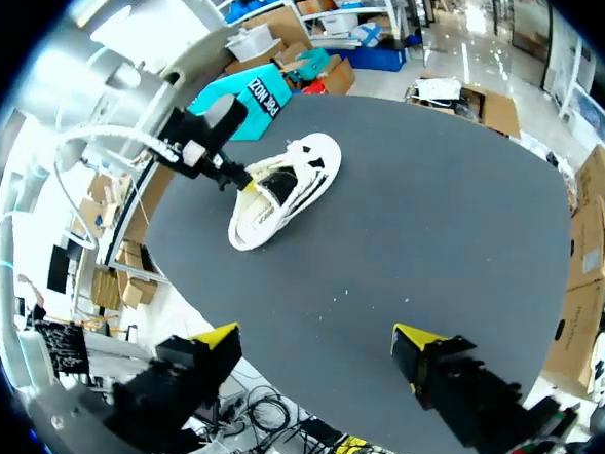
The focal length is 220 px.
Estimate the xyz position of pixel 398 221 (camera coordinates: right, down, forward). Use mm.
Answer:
(162, -12, 343)

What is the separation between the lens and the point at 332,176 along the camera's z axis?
0.388m

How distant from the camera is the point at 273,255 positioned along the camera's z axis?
0.411 metres

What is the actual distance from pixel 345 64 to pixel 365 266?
2058mm

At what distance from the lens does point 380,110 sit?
46.4cm

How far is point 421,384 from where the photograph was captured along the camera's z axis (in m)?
0.057

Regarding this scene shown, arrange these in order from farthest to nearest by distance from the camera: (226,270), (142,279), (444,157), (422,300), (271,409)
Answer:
(142,279) → (271,409) → (226,270) → (444,157) → (422,300)

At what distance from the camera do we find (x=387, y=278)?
0.314 m

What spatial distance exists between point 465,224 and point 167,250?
0.751 meters

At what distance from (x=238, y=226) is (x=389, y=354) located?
0.339 m

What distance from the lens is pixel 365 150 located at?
16.88 inches

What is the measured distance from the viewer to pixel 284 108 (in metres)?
0.615

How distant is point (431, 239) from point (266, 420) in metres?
1.202

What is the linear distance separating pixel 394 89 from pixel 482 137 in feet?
5.394

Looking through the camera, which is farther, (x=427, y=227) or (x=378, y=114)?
(x=378, y=114)

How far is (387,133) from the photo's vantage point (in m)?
0.427

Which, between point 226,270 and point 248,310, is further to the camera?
point 226,270

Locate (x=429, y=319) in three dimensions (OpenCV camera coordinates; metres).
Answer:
(0.192, 0.137, 0.262)

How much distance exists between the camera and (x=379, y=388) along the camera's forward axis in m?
0.246

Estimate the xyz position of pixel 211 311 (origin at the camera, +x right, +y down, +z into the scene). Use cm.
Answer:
(-20.5, 18.2, 42.0)

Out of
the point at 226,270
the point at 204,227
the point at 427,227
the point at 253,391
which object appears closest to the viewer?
the point at 427,227

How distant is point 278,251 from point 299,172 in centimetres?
15.6

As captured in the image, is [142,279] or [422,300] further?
[142,279]
